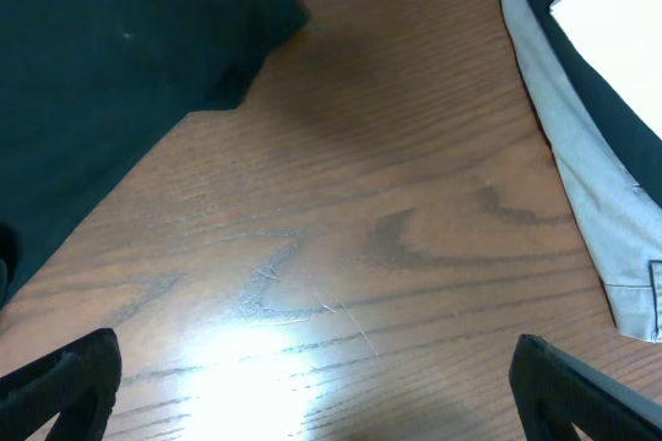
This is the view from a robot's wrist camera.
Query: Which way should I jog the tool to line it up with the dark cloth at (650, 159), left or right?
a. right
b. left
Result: a.
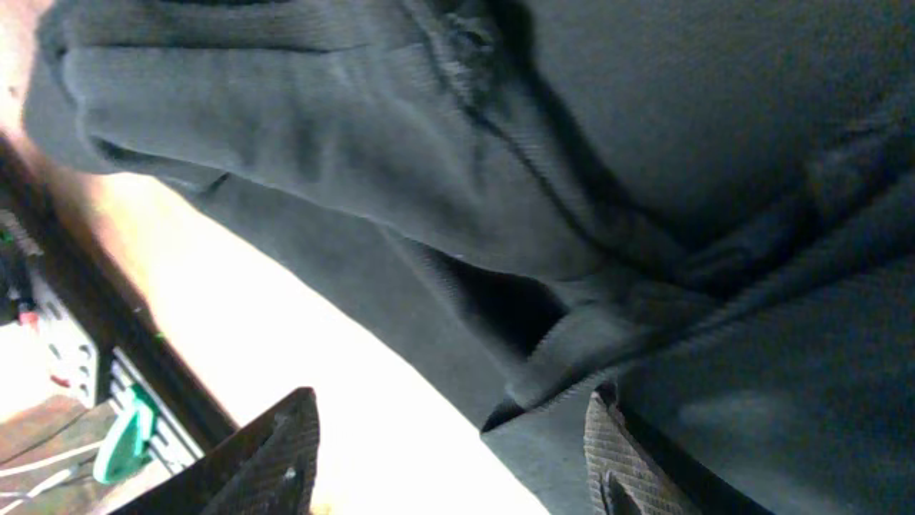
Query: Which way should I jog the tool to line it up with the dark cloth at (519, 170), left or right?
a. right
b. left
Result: a.
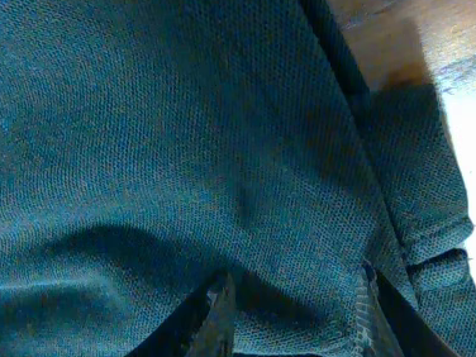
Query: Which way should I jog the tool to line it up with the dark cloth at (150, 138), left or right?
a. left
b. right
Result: a.
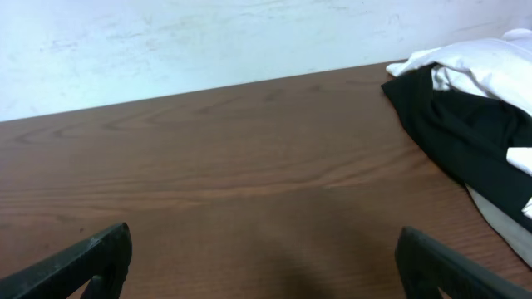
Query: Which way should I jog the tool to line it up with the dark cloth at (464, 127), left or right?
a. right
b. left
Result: a.
